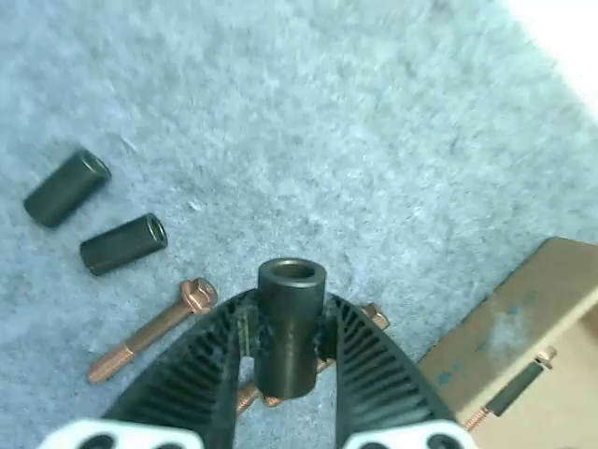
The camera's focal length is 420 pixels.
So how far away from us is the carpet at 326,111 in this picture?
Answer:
Somewhere near 201 mm.
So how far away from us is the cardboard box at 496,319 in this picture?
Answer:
Somewhere near 203 mm.
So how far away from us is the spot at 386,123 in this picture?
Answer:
Somewhere near 204 mm.
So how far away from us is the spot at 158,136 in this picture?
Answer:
Somewhere near 196 mm.
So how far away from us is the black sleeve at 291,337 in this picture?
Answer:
Somewhere near 108 mm.
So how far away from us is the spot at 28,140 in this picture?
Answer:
Somewhere near 192 mm.
